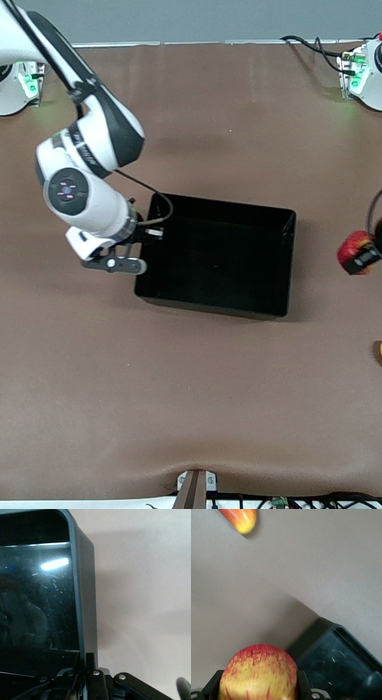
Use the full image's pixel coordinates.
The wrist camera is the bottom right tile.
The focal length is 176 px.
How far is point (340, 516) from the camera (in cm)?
36.5
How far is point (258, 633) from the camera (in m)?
0.436
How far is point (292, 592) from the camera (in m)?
0.409
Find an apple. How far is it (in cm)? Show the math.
Pixel: (258, 686)
Endpoints: (219, 684), (297, 684)
Size in the image = 297 - 219 = 78 px
True size ≈ 5.9 cm
Depth = focal length × true size / size in the image = 176 × 5.9 / 78 = 13.3 cm
